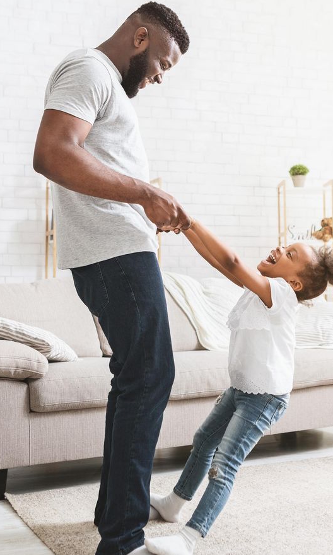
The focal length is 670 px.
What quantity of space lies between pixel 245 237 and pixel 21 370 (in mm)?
2493

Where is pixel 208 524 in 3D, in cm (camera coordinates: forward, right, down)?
(175, 11, 64)

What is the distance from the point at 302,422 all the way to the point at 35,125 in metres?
2.34

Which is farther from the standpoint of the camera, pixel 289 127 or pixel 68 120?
pixel 289 127

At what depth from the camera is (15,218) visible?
158 inches

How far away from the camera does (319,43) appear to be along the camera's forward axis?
4828mm

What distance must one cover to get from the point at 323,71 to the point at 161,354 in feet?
12.5

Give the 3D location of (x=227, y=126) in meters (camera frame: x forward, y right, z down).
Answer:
(4.55, 0.42, -1.03)

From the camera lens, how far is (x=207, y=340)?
334 centimetres

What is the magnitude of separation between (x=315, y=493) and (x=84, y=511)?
0.83m

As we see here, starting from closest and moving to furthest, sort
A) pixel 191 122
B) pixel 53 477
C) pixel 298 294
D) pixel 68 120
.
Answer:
pixel 68 120, pixel 298 294, pixel 53 477, pixel 191 122

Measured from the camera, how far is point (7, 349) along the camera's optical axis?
7.80 feet

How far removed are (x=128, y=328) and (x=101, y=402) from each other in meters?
1.03

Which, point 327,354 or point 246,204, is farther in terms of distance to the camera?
point 246,204

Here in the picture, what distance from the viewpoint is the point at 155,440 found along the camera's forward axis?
1662mm

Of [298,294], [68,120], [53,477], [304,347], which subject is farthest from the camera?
[304,347]

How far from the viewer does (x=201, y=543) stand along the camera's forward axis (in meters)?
1.91

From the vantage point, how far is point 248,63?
4.62 meters

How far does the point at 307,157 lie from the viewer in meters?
4.77

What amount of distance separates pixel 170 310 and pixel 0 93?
1707 millimetres

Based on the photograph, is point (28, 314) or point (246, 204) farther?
point (246, 204)

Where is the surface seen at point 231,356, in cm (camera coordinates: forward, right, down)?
(200, 19, 24)

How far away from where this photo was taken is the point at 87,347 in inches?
122
